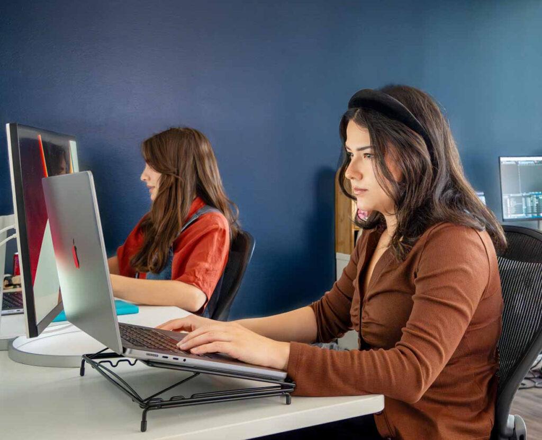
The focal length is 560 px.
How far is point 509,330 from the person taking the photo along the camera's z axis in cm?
113

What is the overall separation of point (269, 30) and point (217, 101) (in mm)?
537

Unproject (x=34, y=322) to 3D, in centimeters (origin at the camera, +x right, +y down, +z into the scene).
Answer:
(-37, 16, 89)

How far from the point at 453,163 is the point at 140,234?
1.56 meters

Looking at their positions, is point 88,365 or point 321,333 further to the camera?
point 321,333

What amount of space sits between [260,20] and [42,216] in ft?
8.07

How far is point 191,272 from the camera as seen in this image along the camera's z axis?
1840 millimetres

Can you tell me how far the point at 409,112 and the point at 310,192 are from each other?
7.64 feet

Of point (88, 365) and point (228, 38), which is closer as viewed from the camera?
point (88, 365)

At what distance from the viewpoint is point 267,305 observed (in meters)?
3.30

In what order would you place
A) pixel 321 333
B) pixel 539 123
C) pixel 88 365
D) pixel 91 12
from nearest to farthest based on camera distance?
pixel 88 365 < pixel 321 333 < pixel 91 12 < pixel 539 123

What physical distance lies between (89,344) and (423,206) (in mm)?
753

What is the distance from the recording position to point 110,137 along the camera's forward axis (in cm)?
283

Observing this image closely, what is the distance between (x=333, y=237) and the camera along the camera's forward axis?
3.49 m

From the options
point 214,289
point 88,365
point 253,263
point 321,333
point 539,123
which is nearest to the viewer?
point 88,365

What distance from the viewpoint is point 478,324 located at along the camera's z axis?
1.05 meters

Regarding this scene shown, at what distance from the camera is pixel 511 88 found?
405 cm

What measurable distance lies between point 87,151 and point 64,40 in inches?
21.1

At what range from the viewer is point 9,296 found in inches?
70.6

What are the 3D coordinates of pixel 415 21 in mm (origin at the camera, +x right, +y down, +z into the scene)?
(952, -1306, 3709)

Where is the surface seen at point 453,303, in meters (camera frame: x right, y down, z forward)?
(0.31, 0.14, 0.95)

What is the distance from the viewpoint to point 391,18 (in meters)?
3.62

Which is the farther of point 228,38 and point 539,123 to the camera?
point 539,123
